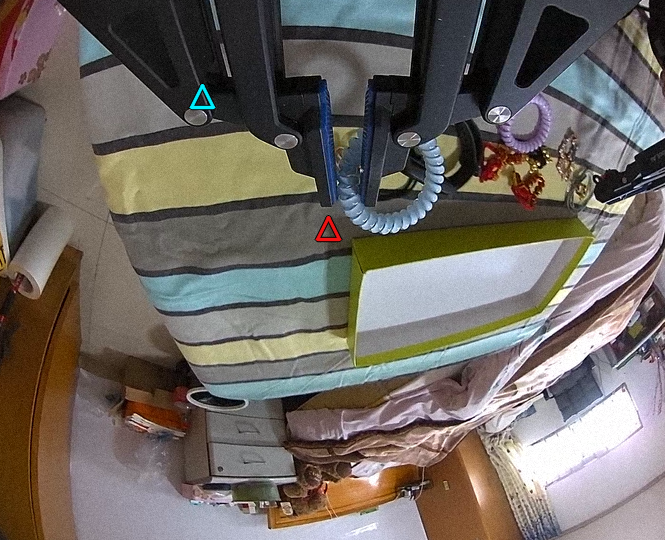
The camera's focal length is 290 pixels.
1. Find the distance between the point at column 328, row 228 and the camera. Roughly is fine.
The depth is 20 centimetres.
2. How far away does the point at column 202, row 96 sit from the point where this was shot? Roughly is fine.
It's 6 centimetres away.
